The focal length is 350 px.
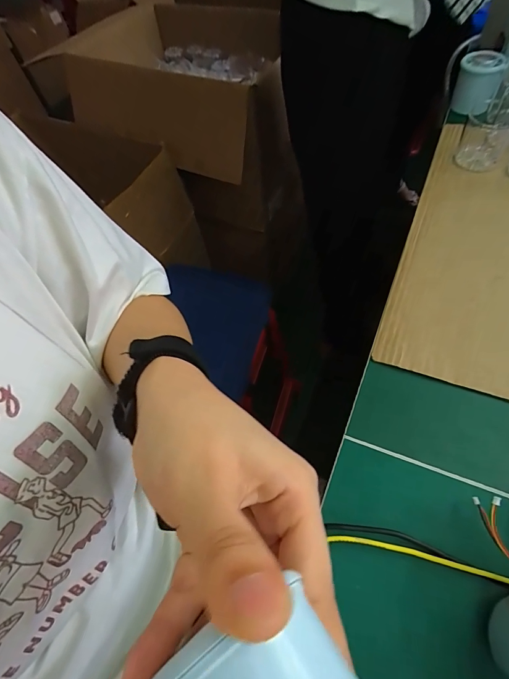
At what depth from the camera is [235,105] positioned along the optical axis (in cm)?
72.8

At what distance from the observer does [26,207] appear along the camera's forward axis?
0.216m

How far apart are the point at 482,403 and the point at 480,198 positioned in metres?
0.277

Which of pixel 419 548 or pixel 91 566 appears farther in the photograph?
pixel 91 566

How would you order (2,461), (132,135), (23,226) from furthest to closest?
(132,135)
(23,226)
(2,461)

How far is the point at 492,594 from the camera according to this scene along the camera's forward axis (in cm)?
20.7

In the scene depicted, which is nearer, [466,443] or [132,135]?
[466,443]

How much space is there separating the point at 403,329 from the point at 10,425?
12.30 inches

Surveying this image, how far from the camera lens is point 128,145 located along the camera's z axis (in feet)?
2.790

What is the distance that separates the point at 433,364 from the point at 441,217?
0.204 meters

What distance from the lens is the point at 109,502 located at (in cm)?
26.2

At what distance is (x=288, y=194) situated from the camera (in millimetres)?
883

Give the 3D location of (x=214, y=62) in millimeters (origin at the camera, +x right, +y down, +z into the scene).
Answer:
(-104, -731, 968)

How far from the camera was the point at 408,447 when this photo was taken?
0.266 metres

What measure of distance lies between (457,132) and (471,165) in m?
0.091

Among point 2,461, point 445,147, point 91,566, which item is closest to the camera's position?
point 2,461

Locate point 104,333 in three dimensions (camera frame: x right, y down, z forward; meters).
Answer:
(-0.120, -0.004, 0.285)

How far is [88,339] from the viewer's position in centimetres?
27.7

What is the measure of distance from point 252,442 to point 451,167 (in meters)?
0.496

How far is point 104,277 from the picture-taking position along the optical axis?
263 millimetres

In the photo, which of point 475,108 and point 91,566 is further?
point 475,108

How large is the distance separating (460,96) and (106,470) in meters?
0.684

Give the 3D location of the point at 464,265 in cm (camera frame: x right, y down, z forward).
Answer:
(22.0, -7.7, 35.8)
